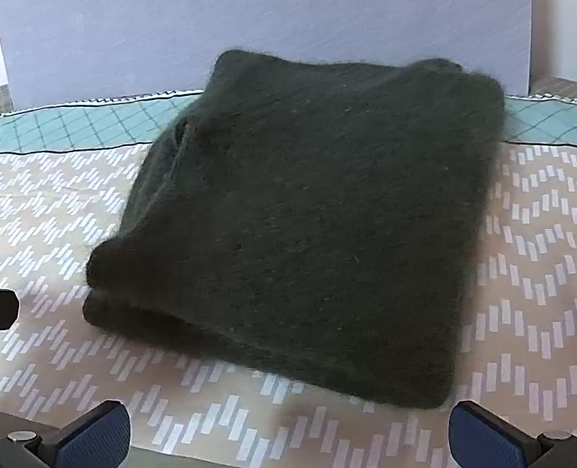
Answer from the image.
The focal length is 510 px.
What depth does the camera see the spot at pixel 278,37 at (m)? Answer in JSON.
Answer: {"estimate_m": 0.530}
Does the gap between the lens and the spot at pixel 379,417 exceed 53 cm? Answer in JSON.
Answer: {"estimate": false}
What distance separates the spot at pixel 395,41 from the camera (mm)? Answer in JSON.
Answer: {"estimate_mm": 494}
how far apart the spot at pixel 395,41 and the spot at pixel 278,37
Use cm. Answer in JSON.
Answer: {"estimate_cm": 12.5}
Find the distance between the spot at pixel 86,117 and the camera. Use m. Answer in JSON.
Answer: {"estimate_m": 0.555}
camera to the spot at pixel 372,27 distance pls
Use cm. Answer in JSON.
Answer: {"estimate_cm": 49.5}
